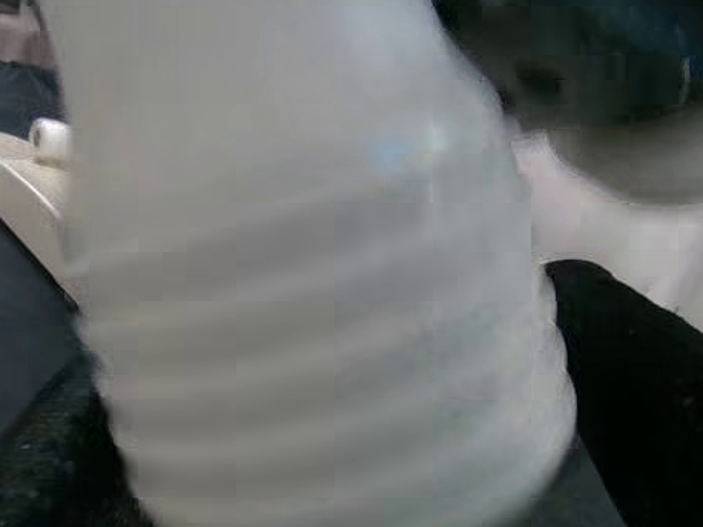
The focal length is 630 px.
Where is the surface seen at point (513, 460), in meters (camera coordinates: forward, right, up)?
(0.061, 0.016, -0.020)

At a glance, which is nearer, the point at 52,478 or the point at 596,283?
the point at 52,478

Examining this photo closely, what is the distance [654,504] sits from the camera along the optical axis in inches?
2.66

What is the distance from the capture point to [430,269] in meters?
0.057

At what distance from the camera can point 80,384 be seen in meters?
0.069

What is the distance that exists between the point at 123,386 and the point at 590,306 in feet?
0.192

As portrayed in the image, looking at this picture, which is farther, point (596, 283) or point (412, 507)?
point (596, 283)

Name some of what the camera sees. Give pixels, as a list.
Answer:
- threads (304,369)

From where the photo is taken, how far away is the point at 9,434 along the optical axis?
0.064 meters

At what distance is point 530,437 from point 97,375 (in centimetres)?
4.8

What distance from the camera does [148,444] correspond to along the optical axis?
0.213ft

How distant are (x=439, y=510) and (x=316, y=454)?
1.3 centimetres

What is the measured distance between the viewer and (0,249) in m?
0.365

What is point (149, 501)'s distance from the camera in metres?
0.067

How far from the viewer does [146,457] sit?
6.5cm

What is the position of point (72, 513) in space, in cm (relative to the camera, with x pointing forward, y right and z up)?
(6.1, -2.9, -2.6)

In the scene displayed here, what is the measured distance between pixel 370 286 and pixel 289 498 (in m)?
0.023
